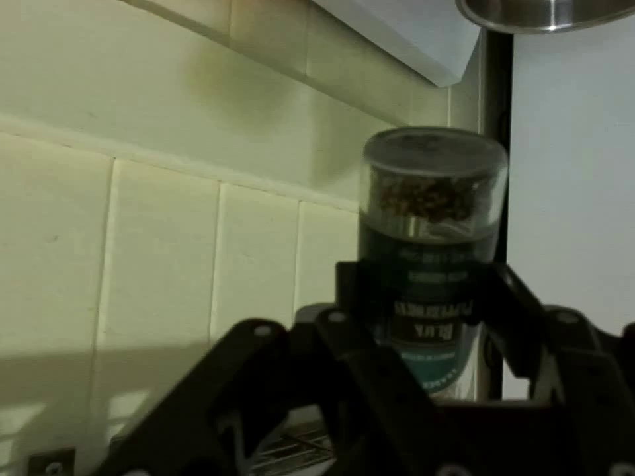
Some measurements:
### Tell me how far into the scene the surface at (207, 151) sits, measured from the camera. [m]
Maybe 0.357m.

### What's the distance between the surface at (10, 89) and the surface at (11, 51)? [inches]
They're about 0.9in apart.

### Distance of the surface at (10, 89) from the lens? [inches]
Roughly 10.8in from the viewpoint.

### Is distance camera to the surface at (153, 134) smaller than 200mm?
No

